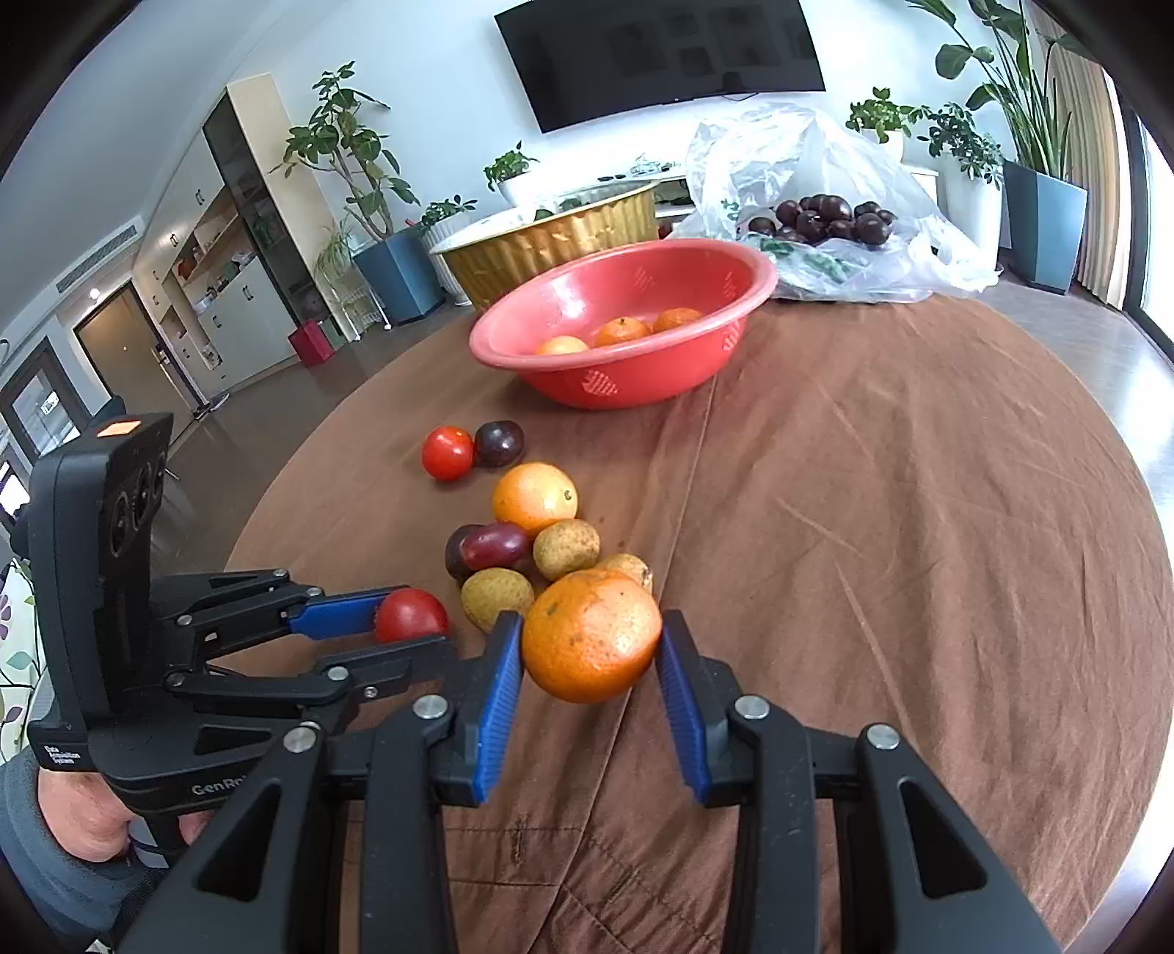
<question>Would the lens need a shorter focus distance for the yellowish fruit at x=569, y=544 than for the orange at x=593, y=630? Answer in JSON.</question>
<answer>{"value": "no"}</answer>
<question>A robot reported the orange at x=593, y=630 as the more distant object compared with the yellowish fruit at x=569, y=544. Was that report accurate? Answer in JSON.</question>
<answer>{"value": "no"}</answer>
